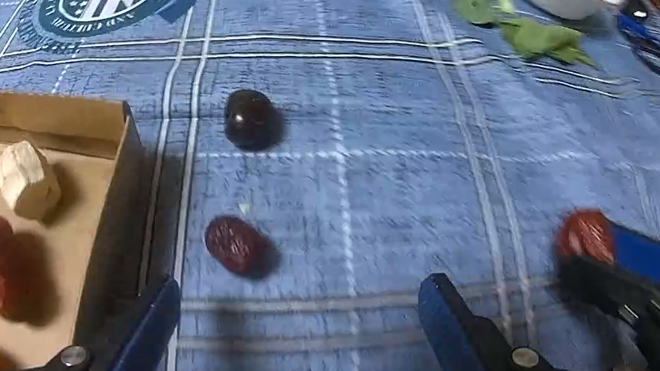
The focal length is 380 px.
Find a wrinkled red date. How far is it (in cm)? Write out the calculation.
Pixel: (233, 240)
Opposite edges: (208, 224), (260, 263)
Size in pixels = √((260 − 208)² + (263 − 224)²) = 65 px
Real size ≈ 2.5 cm
Distance from the camera = focal length × real size ÷ size in pixels = 380 × 2.5 ÷ 65 = 14.6 cm
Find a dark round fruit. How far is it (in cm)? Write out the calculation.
Pixel: (249, 114)
Opposite edges: (251, 90), (251, 150)
Size in pixels = 150 − 90 = 60 px
Real size ≈ 2.7 cm
Distance from the camera = focal length × real size ÷ size in pixels = 380 × 2.7 ÷ 60 = 17.1 cm
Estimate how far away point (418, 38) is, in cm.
22.6
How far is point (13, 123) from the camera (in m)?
0.15
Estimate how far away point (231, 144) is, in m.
0.17
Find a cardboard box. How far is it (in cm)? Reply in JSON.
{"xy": [85, 134], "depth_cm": 14.7}
